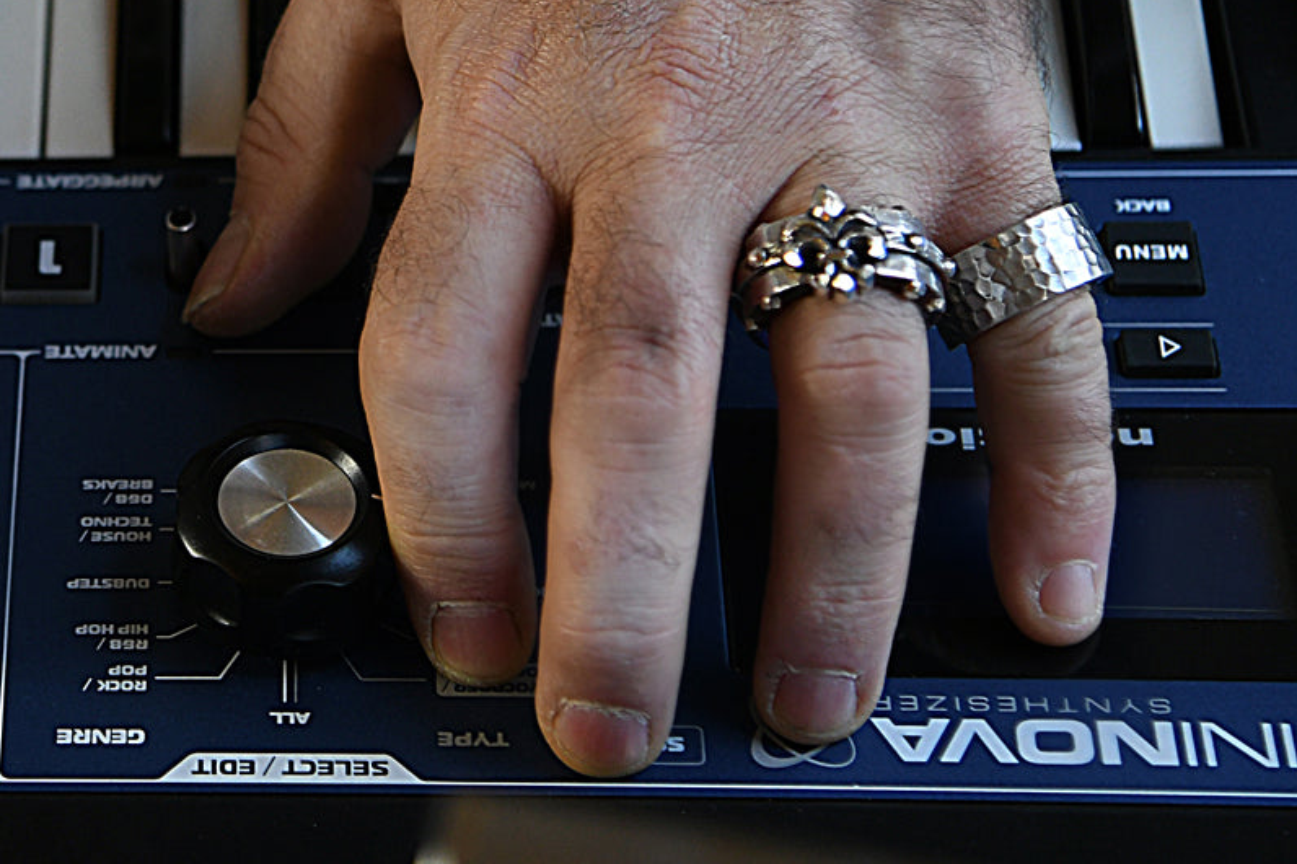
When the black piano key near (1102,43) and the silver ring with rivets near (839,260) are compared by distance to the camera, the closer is the silver ring with rivets.
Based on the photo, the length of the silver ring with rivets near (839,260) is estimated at 0.028 m.
